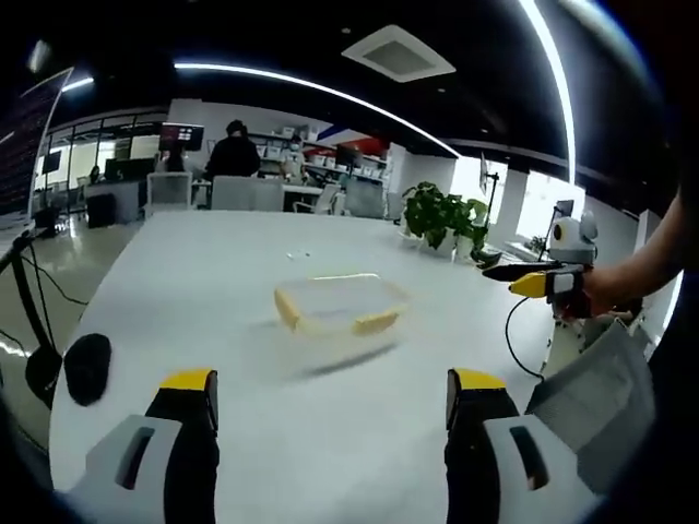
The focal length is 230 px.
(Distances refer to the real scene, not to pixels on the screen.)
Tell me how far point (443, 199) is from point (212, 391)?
94.5 cm

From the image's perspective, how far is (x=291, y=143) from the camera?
499.0cm

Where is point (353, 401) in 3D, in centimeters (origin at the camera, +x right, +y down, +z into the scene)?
(1.2, 14.8, 21.8)

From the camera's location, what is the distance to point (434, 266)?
737 mm

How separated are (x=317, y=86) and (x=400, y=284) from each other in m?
4.296

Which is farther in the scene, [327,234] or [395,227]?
[395,227]

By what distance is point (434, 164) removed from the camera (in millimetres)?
5930

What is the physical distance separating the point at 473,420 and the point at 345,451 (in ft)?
0.527

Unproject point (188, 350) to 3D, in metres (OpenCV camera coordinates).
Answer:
(-0.188, 0.106, 0.223)

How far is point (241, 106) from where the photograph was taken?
4065mm

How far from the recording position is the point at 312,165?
518.8cm

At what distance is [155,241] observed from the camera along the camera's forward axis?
49.4 cm

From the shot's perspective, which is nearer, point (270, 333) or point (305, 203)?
point (270, 333)

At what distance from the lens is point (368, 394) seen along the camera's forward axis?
0.229 metres

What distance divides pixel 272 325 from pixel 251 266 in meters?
0.209

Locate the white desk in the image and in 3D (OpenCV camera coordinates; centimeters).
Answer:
[197, 295], at (-24.5, 5.3, 33.4)

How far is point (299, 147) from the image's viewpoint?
5.044 m

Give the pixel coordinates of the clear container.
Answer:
(339, 304)

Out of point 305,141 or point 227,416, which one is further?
point 305,141
